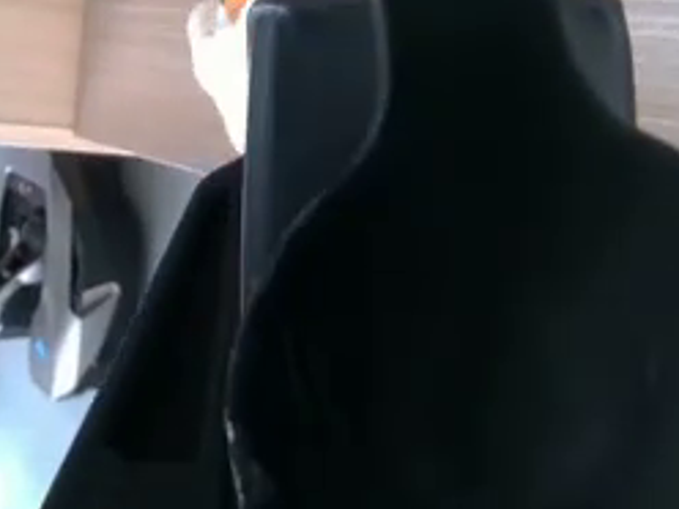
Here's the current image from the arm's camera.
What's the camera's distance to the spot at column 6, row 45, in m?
Close to 0.831 m.

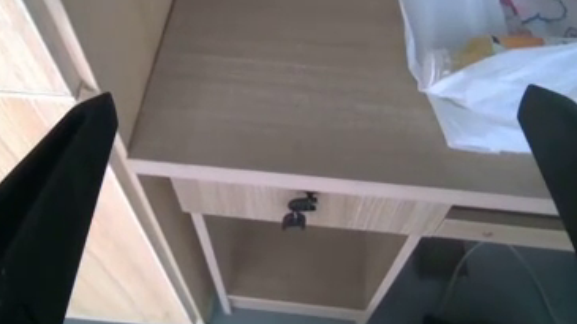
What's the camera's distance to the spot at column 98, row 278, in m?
Close to 0.765 m.

